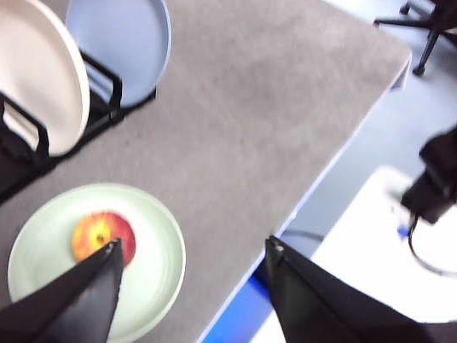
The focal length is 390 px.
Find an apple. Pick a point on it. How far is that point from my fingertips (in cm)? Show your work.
Where the fingertips would meet: at (194, 250), depth ≈ 13.3 cm
Apple: at (96, 229), depth ≈ 42.8 cm
Ahead = object depth - fingertip depth = 42.8 - 13.3 = 29.5 cm
Right of the fingertips ≈ -10.8 cm
Down from the fingertips ≈ 3.6 cm
Total distance = √(ahead² + right² + down²) = √(29.5² + (-10.8)² + 3.6²) = 31.6 cm
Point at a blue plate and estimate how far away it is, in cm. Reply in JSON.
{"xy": [117, 20], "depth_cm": 59.3}
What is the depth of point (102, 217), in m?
0.44
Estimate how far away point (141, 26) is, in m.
0.58
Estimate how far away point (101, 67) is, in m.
0.57
